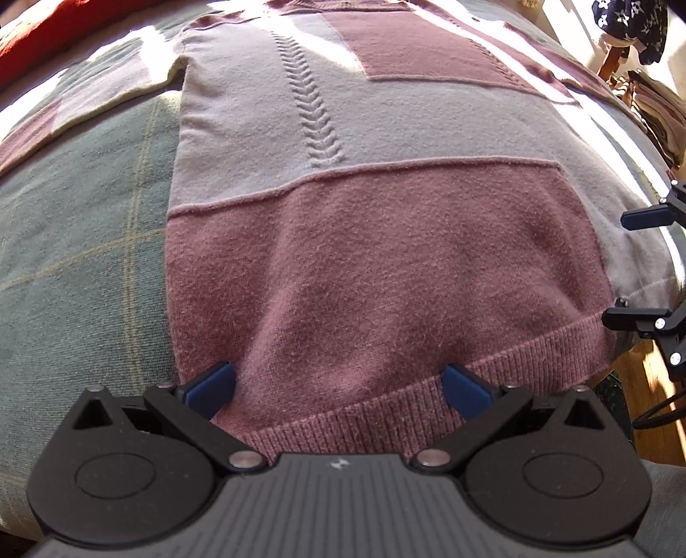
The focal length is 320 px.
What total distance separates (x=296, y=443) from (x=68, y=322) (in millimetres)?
156

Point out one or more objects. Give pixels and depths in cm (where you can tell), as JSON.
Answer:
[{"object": "green plaid blanket", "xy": [86, 240], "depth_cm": 16.3}, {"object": "knit sweater", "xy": [343, 240], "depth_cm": 16.5}, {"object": "patterned dark fabric", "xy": [634, 25]}]

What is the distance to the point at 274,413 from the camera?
135 millimetres

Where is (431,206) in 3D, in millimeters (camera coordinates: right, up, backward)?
(54, 49, -177)

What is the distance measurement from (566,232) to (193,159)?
26.3 centimetres

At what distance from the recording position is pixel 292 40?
246 millimetres

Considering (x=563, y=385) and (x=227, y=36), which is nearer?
(x=563, y=385)

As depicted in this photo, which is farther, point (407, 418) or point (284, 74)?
point (284, 74)

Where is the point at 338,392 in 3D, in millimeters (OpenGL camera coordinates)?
(-1, -46, -139)

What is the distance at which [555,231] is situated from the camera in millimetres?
183

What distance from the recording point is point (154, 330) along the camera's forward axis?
0.147 metres

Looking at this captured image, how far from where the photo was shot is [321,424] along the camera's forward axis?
0.440 ft

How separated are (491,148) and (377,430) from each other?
0.206 meters

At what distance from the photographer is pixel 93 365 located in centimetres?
13.6

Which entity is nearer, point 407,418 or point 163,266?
point 407,418

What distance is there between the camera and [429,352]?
0.488 feet

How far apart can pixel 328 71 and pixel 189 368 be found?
245 mm

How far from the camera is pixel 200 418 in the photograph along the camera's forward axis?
7.5cm
